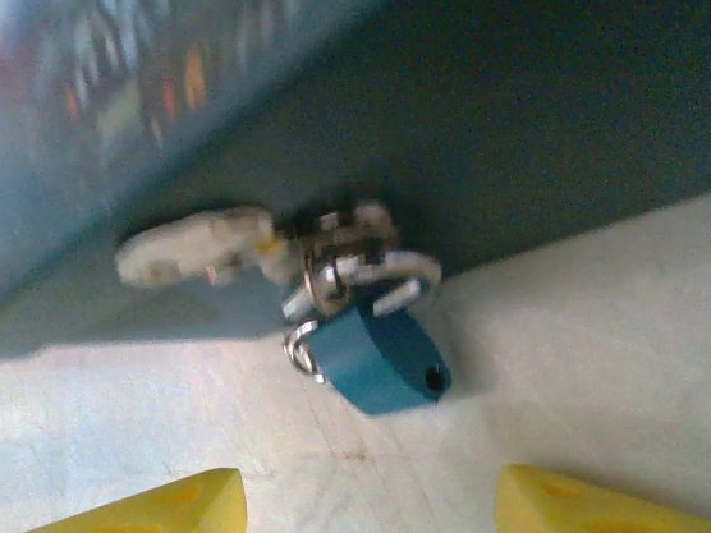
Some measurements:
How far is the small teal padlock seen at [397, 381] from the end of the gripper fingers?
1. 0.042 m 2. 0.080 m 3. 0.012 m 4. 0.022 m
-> 4
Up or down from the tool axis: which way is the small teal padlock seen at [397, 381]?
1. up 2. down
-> 1
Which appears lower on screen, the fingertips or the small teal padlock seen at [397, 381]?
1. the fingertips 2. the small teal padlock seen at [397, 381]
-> 1
